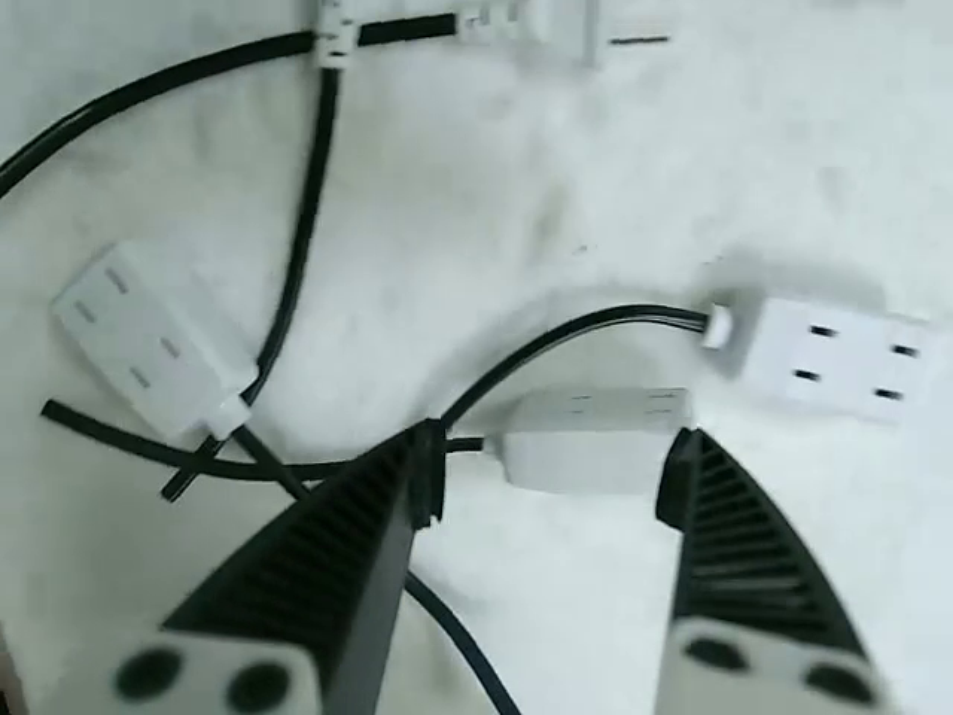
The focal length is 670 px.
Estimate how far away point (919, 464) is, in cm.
19.9
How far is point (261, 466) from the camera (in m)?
0.19
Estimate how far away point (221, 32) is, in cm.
17.3
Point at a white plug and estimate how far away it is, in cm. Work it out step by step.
Position in the image: (140, 316)
Edge pixels: (95, 260), (233, 430)
Size in pixels = sqrt((233 - 95)^2 + (430 - 260)^2) = 219 px
True size: about 6.0 cm
Distance = focal length * true size / size in pixels = 670 * 6.0 / 219 = 18.4 cm
